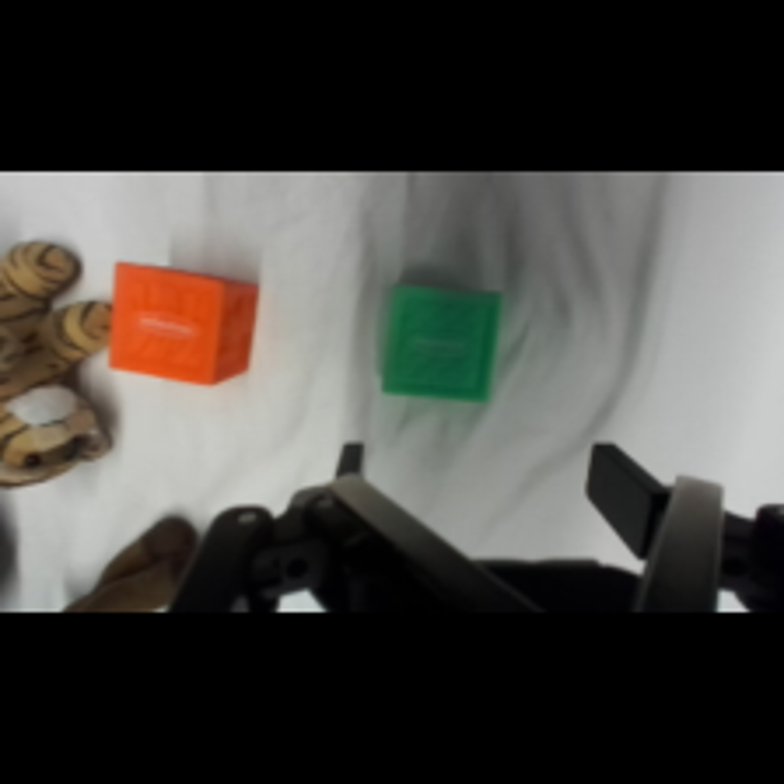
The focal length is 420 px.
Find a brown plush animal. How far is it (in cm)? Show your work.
Position in the image: (47, 428)
Edge pixels: (55, 474), (56, 250)
Span in pixels = √((56 − 55)² + (474 − 250)²) = 224 px
Real span ≈ 12.8 cm
Depth = focal length × real span / span in pixels = 420 × 12.8 / 224 = 24.0 cm
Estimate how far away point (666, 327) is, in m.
0.251
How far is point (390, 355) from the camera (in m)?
0.210
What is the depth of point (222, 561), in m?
0.086
